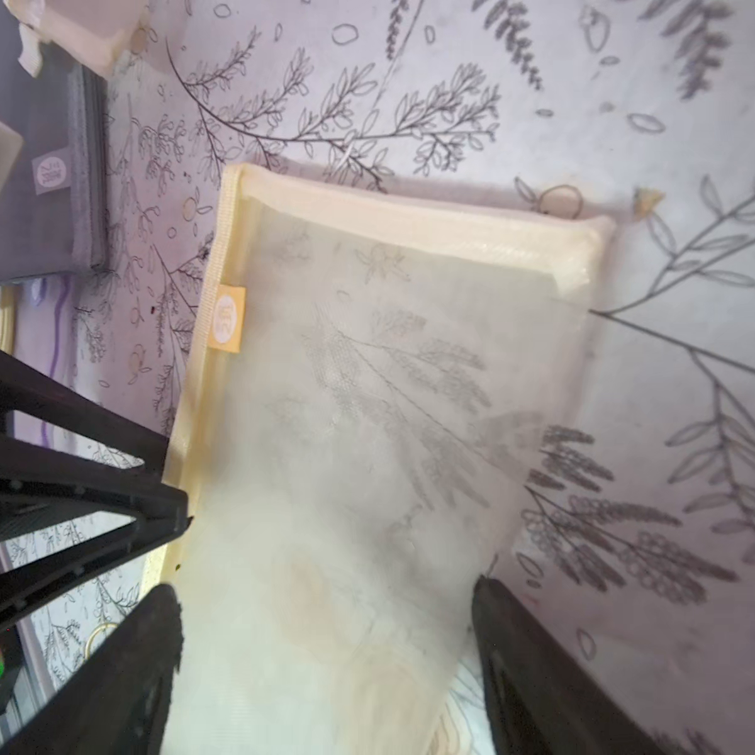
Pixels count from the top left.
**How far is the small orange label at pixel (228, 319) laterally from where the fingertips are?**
Close to 4 cm left.

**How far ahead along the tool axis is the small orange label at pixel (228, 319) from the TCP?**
I'd say 8 cm.

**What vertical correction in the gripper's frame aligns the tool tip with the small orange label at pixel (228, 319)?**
You'd move 4 cm up.

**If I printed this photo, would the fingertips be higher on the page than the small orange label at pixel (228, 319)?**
No.

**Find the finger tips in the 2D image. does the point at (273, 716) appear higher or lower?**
The point at (273, 716) is lower in the 2D image.

